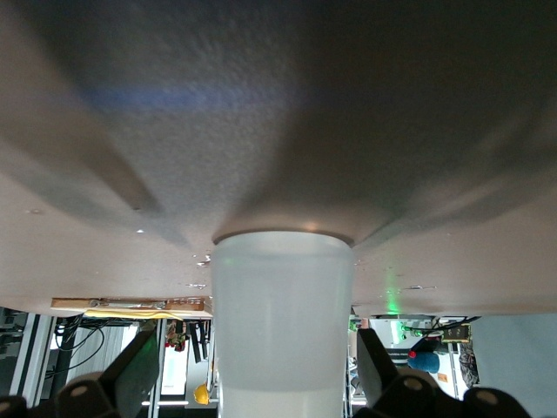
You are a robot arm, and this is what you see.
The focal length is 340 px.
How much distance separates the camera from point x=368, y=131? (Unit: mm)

Somewhere near 74 millimeters.

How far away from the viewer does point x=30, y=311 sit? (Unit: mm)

I'd estimate 648 millimeters.

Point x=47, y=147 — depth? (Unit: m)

Maybe 0.080 meters.

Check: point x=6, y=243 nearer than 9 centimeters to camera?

no

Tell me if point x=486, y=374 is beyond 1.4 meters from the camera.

yes

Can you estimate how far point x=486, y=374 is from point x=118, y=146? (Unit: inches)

approx 92.4 inches

